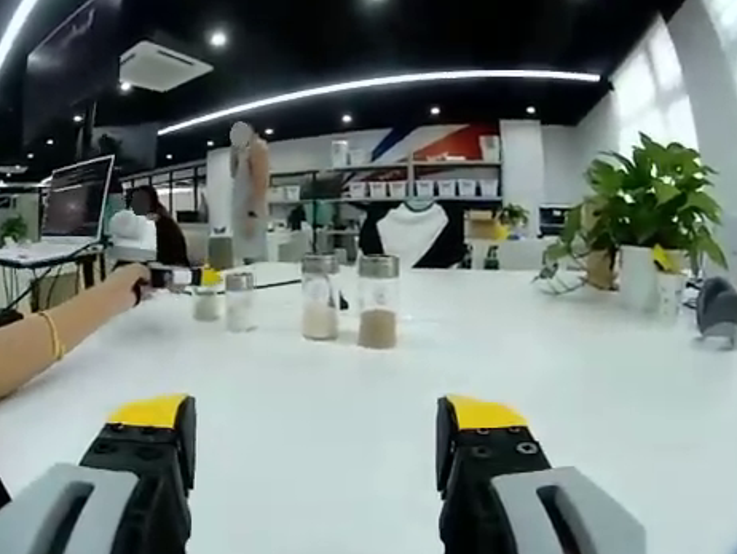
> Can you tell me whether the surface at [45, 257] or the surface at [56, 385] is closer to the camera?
In the comparison between the surface at [45, 257] and the surface at [56, 385], the closer to the camera is the surface at [56, 385].
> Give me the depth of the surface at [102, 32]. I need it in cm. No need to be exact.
Looking through the camera, the surface at [102, 32] is about 46 cm away.
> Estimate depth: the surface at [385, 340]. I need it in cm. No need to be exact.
The picture puts the surface at [385, 340] at a depth of 46 cm.
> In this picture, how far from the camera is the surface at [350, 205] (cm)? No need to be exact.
The surface at [350, 205] sits 568 cm from the camera.
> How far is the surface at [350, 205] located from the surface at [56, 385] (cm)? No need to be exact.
Measured point to point, the surface at [350, 205] and the surface at [56, 385] are 561 cm apart.
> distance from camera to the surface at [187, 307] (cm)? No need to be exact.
Measured from the camera, the surface at [187, 307] is 62 cm away.
